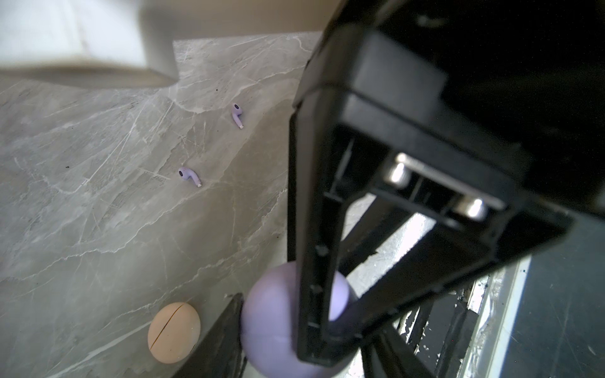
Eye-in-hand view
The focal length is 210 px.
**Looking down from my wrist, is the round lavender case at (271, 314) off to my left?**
yes

